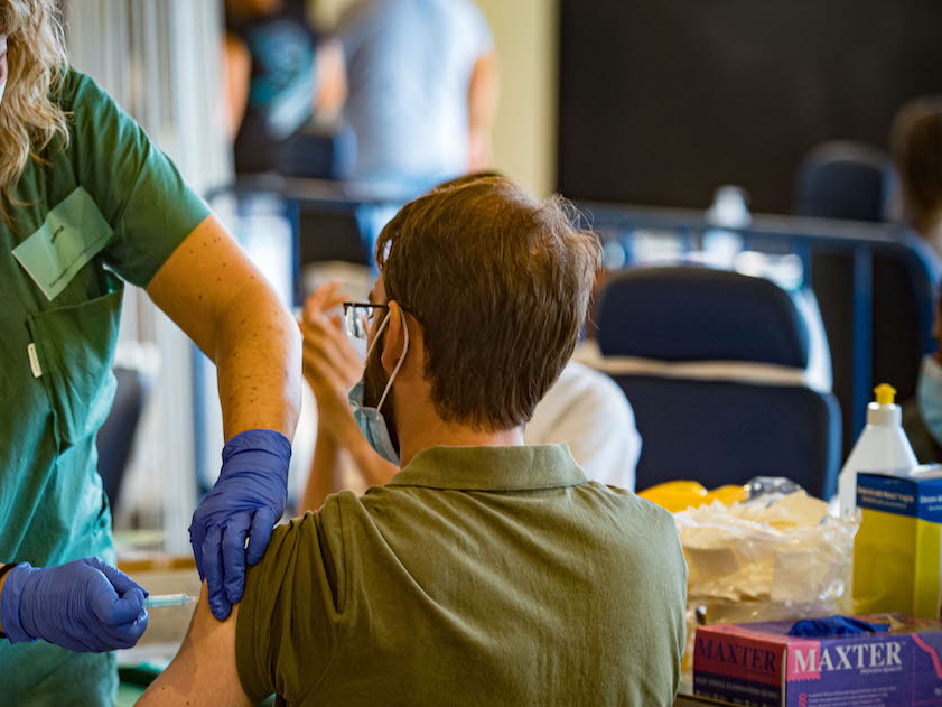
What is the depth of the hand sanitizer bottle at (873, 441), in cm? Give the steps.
Edges: (894, 389), (844, 514)
Real size: about 14.2 cm
Size in pixels = sqrt((894 - 844)^2 + (514 - 389)^2) = 135 px
Focal length: about 3340 px
Depth = focal length * real size / size in pixels = 3340 * 14.2 / 135 = 351.3 cm
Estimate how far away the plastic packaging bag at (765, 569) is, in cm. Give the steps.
Edges: (687, 508), (687, 686)
Real size: about 18.1 cm
Size in pixels = 686 - 508 = 178 px
Depth = focal length * real size / size in pixels = 3340 * 18.1 / 178 = 339.6 cm
